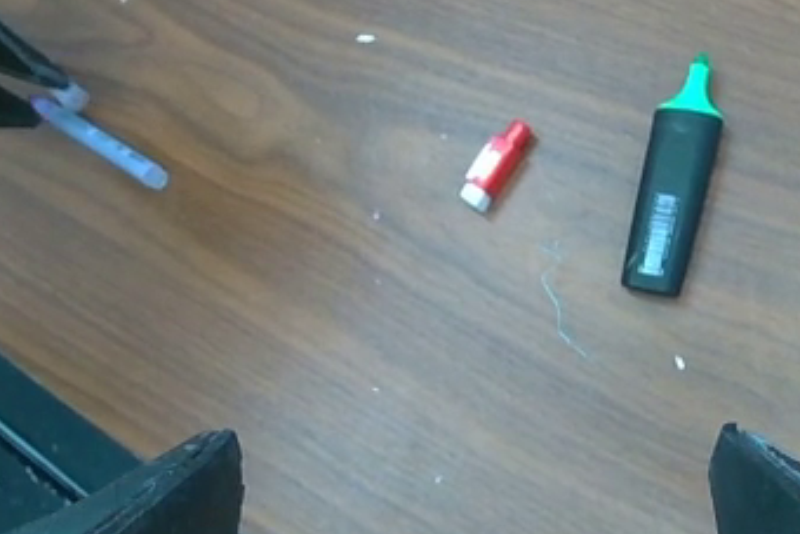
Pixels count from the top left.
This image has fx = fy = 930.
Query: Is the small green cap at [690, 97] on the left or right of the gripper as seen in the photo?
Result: Right.
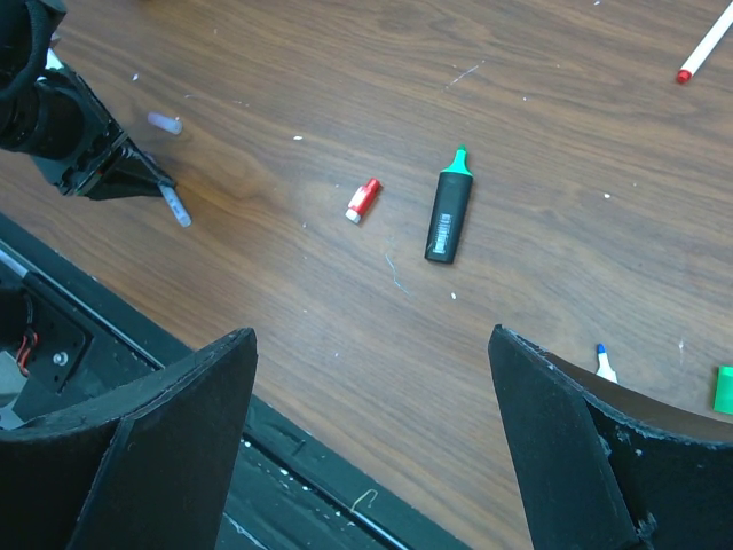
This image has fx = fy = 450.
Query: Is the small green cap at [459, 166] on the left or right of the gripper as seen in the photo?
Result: Right.
